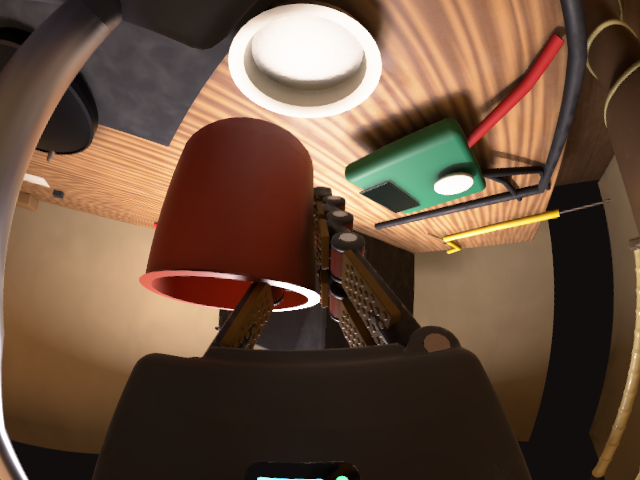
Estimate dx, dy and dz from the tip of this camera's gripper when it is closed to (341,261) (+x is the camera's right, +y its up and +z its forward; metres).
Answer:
(0.018, -0.020, -0.068)

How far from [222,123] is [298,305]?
5.03 inches

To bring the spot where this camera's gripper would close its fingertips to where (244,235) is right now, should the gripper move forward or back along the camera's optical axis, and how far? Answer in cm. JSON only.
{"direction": "back", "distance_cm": 6.8}

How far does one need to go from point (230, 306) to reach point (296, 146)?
0.422ft

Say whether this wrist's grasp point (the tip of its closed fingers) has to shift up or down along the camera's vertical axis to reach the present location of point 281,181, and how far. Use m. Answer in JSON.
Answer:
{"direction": "up", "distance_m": 0.020}

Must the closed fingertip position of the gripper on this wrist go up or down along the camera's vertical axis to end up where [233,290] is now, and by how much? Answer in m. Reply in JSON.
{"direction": "down", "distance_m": 0.051}

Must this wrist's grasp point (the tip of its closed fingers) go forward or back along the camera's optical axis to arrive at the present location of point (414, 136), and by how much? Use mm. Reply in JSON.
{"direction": "forward", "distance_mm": 120}

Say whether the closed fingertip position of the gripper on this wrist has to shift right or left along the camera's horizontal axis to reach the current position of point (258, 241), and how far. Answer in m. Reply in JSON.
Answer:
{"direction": "left", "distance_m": 0.017}

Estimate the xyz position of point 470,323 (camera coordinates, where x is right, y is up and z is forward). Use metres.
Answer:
(1.512, -0.839, 1.997)

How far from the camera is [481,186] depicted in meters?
0.371

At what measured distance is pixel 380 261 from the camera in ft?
3.423

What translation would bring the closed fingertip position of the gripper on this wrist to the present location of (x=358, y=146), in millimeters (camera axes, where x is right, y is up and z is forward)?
(76, 151, 225)

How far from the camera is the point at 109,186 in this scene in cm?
55.2

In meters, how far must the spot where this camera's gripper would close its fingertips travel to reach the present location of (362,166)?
0.221

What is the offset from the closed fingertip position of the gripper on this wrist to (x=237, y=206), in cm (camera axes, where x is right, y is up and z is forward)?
(-2.8, 0.5, -6.4)

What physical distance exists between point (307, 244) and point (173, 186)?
0.270 ft

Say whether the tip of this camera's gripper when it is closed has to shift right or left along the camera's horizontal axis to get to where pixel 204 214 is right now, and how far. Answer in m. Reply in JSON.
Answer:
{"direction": "left", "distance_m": 0.042}

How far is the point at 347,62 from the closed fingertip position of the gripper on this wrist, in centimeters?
19.4

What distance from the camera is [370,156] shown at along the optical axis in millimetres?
341

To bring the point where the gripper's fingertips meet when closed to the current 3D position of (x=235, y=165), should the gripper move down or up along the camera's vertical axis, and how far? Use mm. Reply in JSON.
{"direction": "up", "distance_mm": 27}
